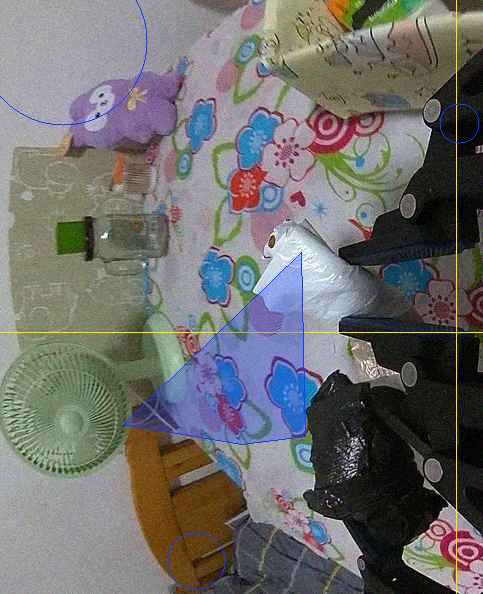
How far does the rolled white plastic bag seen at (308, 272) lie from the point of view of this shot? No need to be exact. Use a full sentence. The range from the camera to the rolled white plastic bag seen at (308, 272) is 11cm.
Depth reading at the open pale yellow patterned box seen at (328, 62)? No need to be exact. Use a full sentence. The estimated depth of the open pale yellow patterned box seen at (328, 62) from the camera is 12cm.
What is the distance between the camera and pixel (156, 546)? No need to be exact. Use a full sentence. Looking through the camera, pixel (156, 546) is about 70cm away.
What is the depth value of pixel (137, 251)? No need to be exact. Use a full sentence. Pixel (137, 251) sits 48cm from the camera.
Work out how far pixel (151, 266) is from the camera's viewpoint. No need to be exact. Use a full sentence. From where the picture was taken, pixel (151, 266) is about 59cm away.
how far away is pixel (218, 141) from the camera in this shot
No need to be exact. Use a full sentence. The depth of pixel (218, 141) is 36cm.
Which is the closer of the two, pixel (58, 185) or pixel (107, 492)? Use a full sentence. Looking at pixel (58, 185) and pixel (107, 492), the camera sits closer to pixel (58, 185).
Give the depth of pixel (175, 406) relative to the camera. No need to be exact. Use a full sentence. From the lens, pixel (175, 406) is about 58cm away.
